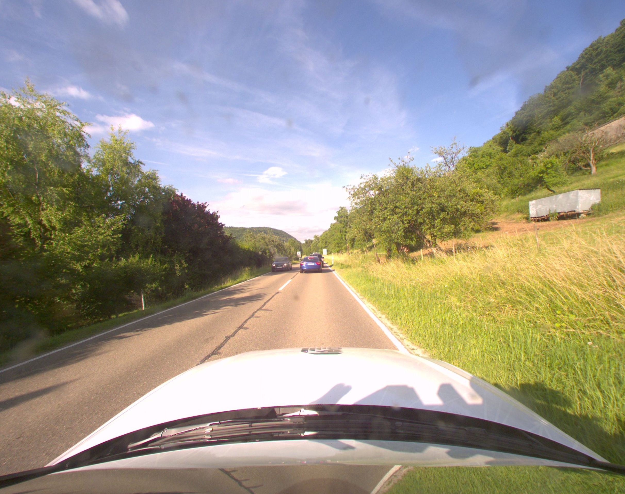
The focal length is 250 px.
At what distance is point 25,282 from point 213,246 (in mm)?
14681

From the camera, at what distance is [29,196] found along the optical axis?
12.4 meters

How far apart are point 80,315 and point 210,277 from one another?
483 inches

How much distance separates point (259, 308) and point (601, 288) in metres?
6.90

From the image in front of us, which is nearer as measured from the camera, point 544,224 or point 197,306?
point 197,306

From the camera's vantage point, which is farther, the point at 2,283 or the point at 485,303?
the point at 2,283

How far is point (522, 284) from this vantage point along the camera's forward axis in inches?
192

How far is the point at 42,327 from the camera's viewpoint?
700 centimetres

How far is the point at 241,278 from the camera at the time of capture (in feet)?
59.3

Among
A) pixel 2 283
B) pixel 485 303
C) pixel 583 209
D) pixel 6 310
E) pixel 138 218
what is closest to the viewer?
pixel 485 303

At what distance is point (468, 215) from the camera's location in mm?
15141

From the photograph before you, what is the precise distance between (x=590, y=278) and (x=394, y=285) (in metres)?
5.59

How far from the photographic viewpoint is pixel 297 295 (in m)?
9.35

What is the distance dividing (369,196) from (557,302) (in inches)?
448

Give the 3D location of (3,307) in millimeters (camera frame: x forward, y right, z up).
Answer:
(6887, -8301, -1597)

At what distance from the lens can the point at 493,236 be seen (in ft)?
81.3

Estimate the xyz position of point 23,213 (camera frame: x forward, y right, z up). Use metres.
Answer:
(11.31, -12.68, 1.43)

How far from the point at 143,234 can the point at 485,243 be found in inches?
1054

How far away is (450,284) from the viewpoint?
6934 mm

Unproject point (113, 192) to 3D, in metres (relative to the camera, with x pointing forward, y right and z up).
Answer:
(13.28, -10.31, 2.78)

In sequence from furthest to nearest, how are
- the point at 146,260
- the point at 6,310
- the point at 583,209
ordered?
the point at 583,209, the point at 146,260, the point at 6,310

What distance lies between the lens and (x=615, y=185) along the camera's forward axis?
24.2m
